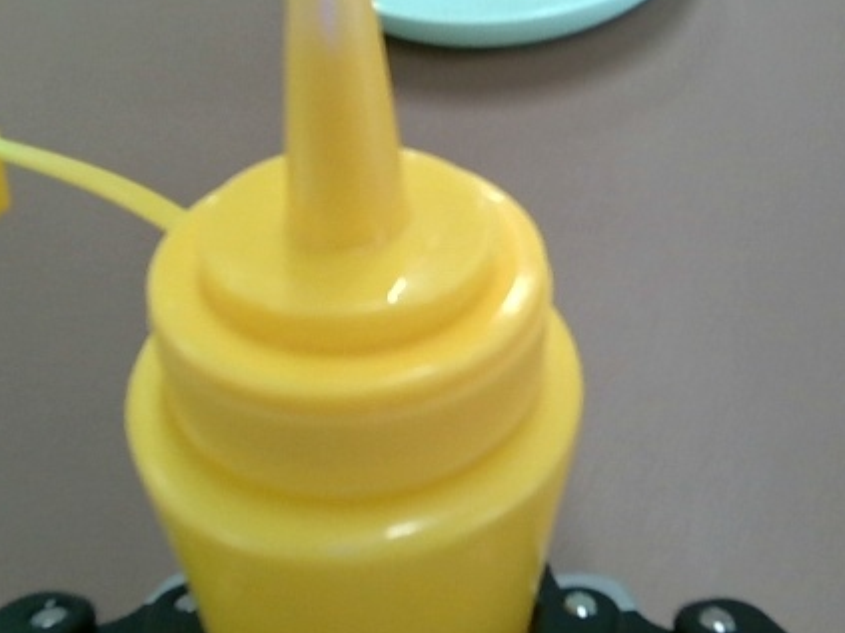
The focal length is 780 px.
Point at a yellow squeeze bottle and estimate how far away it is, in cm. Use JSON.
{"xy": [356, 390], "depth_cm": 7.3}
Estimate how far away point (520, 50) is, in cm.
32.7
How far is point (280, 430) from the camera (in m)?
0.074
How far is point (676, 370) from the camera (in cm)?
22.9
